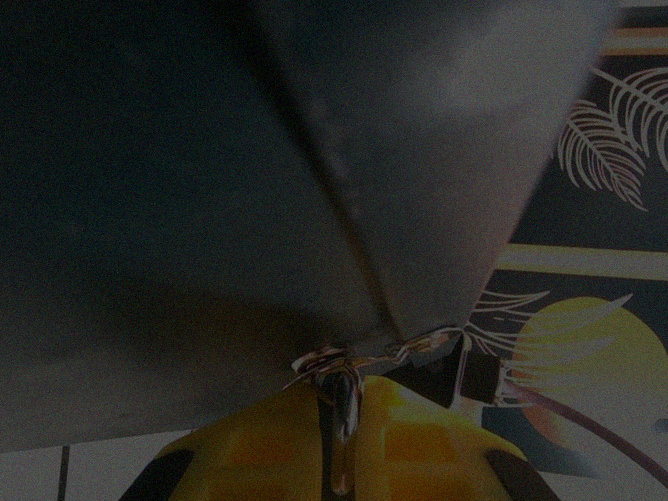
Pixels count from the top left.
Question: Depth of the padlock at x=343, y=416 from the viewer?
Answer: 72 mm

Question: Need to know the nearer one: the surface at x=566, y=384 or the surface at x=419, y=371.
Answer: the surface at x=419, y=371

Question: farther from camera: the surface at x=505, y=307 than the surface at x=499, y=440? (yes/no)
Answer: yes

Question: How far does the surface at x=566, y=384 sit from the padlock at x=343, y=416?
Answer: 688 mm

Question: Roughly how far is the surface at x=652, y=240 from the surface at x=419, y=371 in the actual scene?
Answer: 617 mm

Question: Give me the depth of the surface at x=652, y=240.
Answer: 623 mm

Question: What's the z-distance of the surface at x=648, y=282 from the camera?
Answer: 620 mm

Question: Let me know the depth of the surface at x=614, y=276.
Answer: 629 mm

